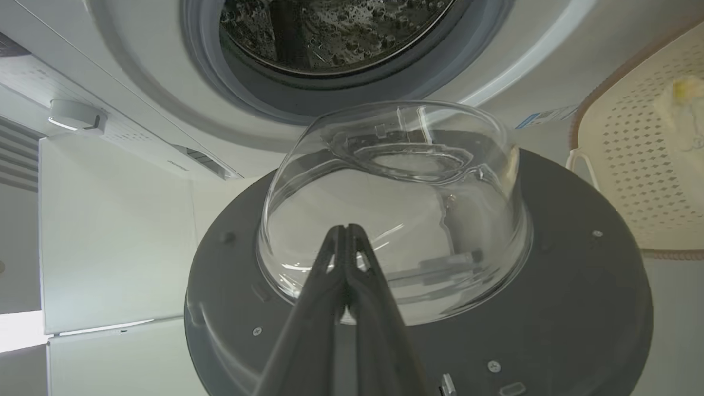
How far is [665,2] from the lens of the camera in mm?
273

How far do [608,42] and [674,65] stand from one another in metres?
0.095

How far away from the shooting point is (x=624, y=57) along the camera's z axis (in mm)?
367

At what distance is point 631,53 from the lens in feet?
1.165

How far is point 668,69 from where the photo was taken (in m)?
0.346

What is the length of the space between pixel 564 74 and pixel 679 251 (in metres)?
0.269

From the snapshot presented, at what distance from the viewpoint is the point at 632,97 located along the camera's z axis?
39.8 centimetres

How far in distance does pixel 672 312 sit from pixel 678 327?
25mm

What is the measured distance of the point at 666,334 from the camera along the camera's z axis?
1.656ft

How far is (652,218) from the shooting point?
40.5 centimetres

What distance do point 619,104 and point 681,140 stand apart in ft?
0.344

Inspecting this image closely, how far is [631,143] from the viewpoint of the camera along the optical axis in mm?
424

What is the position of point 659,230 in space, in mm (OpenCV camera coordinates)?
(427, 45, 395)

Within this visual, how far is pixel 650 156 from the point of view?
1.377ft

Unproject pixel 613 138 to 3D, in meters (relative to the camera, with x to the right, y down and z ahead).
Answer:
(0.391, -0.088, 0.431)

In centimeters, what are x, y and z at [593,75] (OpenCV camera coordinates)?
(34.2, -17.3, 40.6)

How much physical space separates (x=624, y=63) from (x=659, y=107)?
3.25 inches
